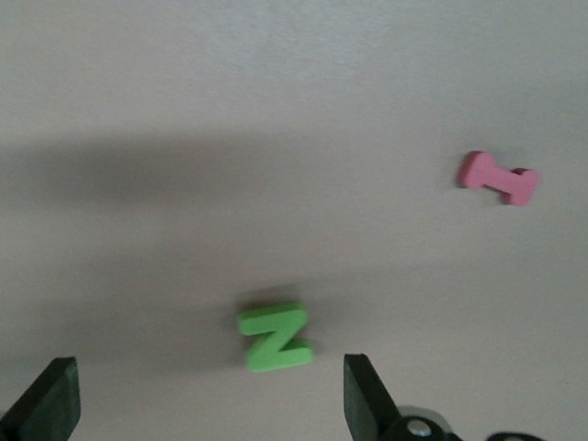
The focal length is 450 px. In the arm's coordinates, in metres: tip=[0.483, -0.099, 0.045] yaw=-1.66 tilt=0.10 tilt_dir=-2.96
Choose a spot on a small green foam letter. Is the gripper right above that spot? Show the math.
Small green foam letter: at (277, 349)
Where the gripper would land: (214, 303)
Offset right in the picture ≈ 0.029 m
Offset up in the picture ≈ -0.021 m
Picture right, in the arm's axes = (cos(yaw), sin(yaw)) = (cos(-1.66), sin(-1.66)) = (-0.089, -0.996)
Picture up, in the arm's axes = (-sin(yaw), cos(yaw)) = (0.996, -0.089)
Move = offset right × picture right + offset up × picture up = 0.029 × (-0.089, -0.996) + (-0.021) × (0.996, -0.089) = (-0.023, -0.027) m
New position = tip + move = (0.483, -0.099) + (-0.023, -0.027) = (0.460, -0.126) m
Distance to move = √((-0.023)² + (-0.027)²) = 0.035 m
Lined up (within 0.02 m)? 0.035 ≥ 0.02, so no
